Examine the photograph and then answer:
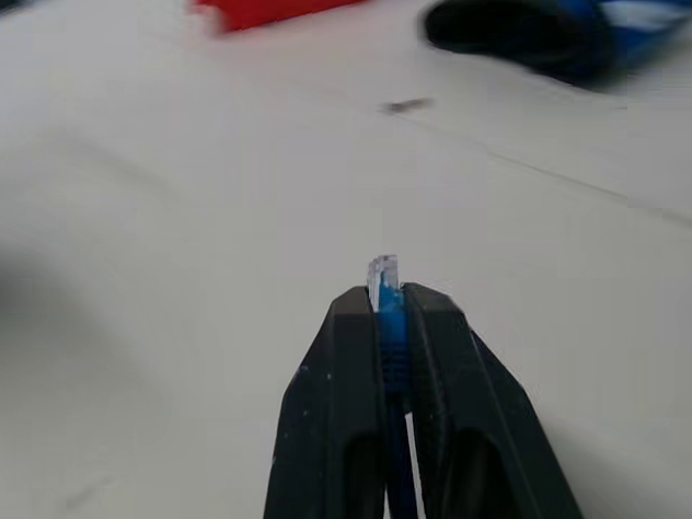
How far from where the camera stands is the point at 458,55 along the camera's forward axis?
0.322 metres

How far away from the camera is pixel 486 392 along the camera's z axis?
0.063 metres

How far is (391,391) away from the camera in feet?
0.258

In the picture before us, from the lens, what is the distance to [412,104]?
0.283 metres

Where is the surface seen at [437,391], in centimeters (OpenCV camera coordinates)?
(1.4, 2.0, 6.4)

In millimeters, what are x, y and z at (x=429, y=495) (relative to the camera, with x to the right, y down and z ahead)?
(13, 36, 65)

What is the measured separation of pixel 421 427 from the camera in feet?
0.226

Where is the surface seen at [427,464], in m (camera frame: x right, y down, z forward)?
(0.012, 0.031, 0.065)

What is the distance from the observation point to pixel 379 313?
0.086 m

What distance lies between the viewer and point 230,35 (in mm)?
396

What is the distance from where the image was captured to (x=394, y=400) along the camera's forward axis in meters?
0.078

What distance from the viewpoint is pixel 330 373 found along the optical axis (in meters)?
0.066
